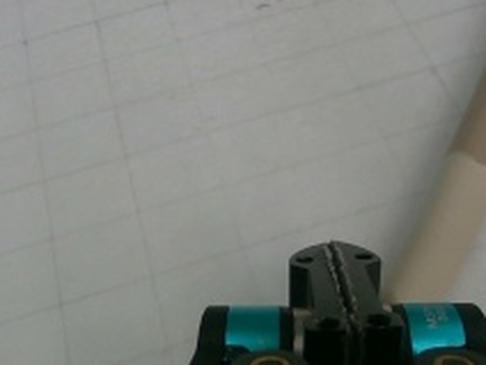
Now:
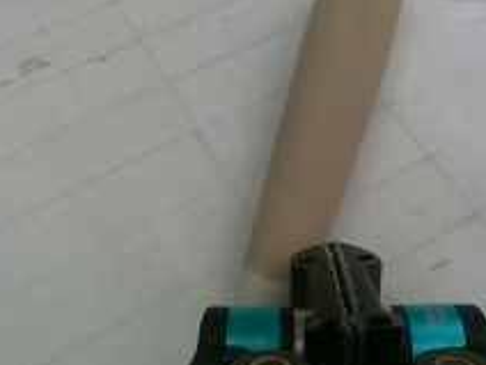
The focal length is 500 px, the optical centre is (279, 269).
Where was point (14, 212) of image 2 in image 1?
[269, 109]
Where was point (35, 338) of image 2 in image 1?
[284, 211]
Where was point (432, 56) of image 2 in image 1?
out of view
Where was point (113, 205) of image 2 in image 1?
[355, 117]
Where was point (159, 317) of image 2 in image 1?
[392, 213]
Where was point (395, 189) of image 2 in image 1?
out of view
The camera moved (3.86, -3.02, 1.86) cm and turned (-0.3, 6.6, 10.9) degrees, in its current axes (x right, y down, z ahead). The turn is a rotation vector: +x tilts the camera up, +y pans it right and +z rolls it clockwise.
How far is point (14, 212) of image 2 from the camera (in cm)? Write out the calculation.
Same point in image 1: (269, 109)
Lens distortion: small
Corrected for the turn = (269, 109) rotated by (0.3, -6.6, -10.9) degrees = (180, 114)
Shift in x = 180 - 14 = 166 px
Pixels from centre = 180 - 279 = -99 px
Depth = (focal length * move right - pixels from centre * move ahead) / shift = (500 * 3.86 - (-99) * 1.86) / 166 = (1930 - (-184.14)) / 166 = 2114.14 / 166 = 12.7 cm
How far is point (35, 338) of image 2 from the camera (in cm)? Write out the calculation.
Same point in image 1: (284, 211)
Lens distortion: small
Corrected for the turn = (284, 211) rotated by (0.3, -6.6, -10.9) degrees = (215, 214)
Shift in x = 215 - 35 = 180 px
Pixels from centre = 215 - 279 = -64 px
Depth = (focal length * move right - pixels from centre * move ahead) / shift = (500 * 3.86 - (-64) * 1.86) / 180 = (1930 - (-119.04)) / 180 = 2049.04 / 180 = 11.4 cm
